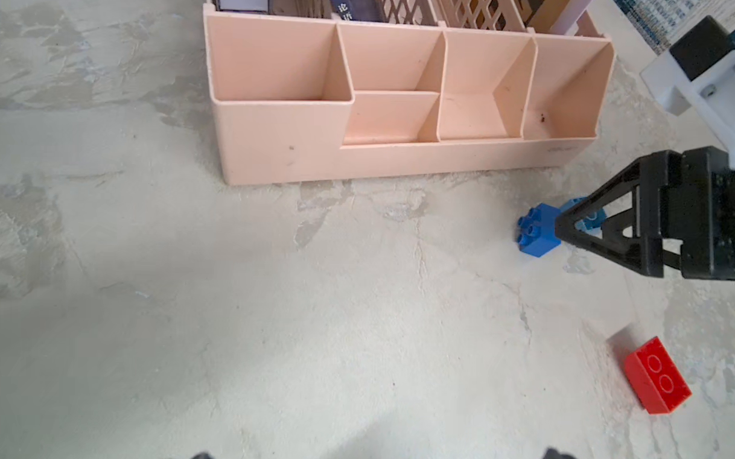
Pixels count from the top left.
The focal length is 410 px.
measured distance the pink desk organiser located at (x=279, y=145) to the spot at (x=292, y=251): 73 mm.
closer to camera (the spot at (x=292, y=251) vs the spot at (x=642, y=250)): The spot at (x=642, y=250).
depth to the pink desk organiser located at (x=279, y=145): 272 mm.
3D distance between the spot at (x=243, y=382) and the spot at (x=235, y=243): 91 mm.
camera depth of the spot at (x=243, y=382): 259 mm.
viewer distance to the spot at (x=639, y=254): 252 mm.
